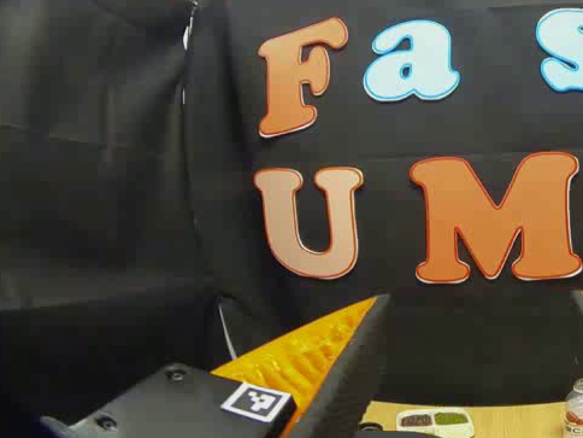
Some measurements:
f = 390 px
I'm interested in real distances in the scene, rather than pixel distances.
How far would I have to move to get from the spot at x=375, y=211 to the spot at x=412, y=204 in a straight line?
10 cm.
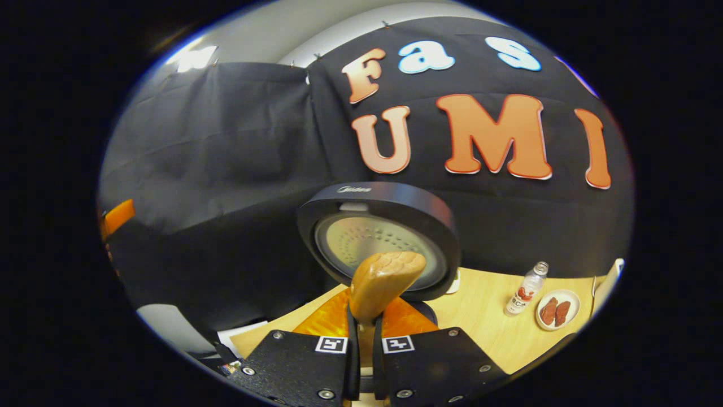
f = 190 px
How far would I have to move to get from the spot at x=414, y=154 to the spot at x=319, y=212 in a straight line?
55 cm.
